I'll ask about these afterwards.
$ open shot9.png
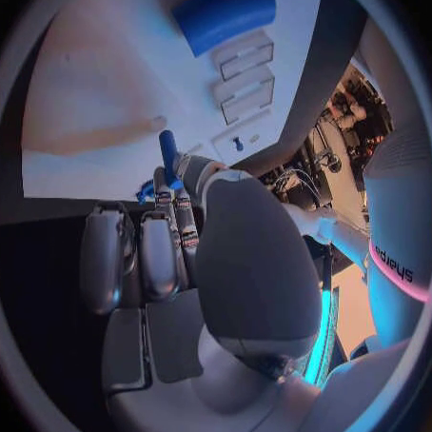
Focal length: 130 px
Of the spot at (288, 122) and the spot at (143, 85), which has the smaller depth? spot at (143, 85)
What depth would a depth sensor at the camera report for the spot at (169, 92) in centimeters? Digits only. 9.9
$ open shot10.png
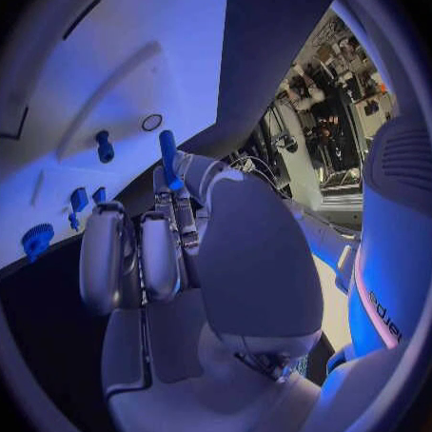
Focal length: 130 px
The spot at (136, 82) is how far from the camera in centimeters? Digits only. 6.1
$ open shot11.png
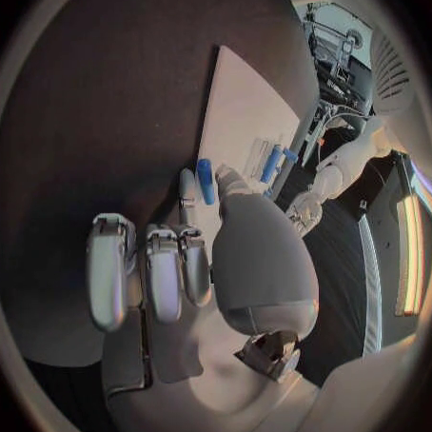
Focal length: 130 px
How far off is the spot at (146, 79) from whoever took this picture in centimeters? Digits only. 5.3
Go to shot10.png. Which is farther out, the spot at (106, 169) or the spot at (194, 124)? spot at (194, 124)
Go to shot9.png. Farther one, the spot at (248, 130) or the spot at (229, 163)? spot at (229, 163)
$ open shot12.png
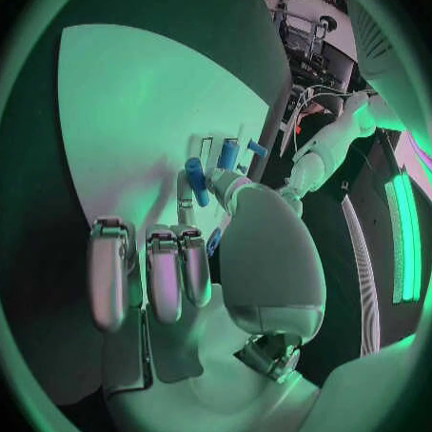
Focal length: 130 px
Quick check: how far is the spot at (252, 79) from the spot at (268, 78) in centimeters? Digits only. 9.3
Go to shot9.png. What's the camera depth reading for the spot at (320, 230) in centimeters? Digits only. 40.1
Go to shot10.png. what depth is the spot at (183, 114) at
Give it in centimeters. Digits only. 13.6
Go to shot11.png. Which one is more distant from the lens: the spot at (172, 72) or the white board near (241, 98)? white board near (241, 98)
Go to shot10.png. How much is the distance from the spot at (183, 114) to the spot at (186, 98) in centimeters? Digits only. 2.4
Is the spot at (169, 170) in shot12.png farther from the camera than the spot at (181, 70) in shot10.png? Yes.
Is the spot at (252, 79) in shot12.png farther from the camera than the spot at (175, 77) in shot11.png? Yes.
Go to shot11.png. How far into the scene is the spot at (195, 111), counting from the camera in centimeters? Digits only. 9.2
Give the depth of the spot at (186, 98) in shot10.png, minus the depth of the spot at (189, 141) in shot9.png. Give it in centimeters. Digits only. -7.2
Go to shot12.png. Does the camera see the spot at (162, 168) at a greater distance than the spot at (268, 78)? No.
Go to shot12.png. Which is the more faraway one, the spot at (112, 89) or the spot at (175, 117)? spot at (175, 117)
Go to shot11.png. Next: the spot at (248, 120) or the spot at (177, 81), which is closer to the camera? spot at (177, 81)
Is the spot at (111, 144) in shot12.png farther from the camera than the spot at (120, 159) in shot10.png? No.
